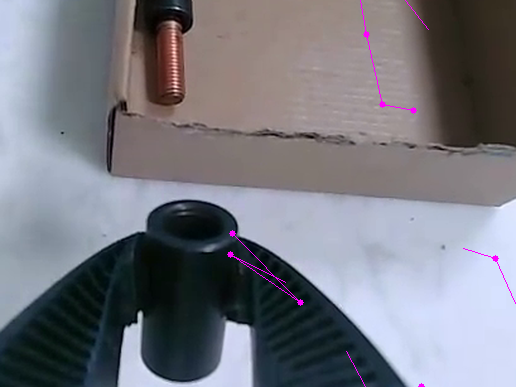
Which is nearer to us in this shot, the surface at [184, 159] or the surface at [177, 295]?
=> the surface at [177, 295]
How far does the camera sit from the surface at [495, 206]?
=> 224 mm
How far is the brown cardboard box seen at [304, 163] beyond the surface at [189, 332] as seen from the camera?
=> 54 mm
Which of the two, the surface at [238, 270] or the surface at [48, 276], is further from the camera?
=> the surface at [48, 276]
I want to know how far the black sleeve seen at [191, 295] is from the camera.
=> 121 mm
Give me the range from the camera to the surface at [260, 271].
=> 120 mm
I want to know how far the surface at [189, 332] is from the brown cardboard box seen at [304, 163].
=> 74 mm
